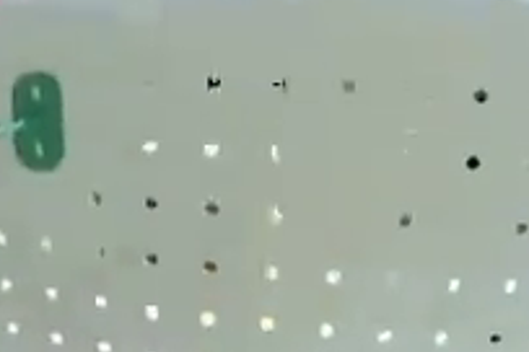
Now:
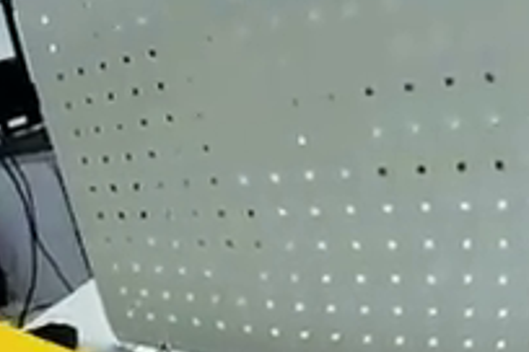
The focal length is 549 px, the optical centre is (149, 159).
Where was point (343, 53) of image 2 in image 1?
out of view
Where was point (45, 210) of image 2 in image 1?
out of view
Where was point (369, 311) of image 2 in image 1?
out of view
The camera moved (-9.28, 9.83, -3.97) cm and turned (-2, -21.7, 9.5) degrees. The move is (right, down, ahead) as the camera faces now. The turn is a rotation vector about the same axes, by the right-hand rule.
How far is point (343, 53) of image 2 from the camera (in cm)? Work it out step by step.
In image 1: out of view, so can't triangulate
Estimated depth ≈ 31.6 cm
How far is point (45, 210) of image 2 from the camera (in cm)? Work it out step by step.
In image 1: out of view, so can't triangulate
Estimated depth ≈ 246.5 cm
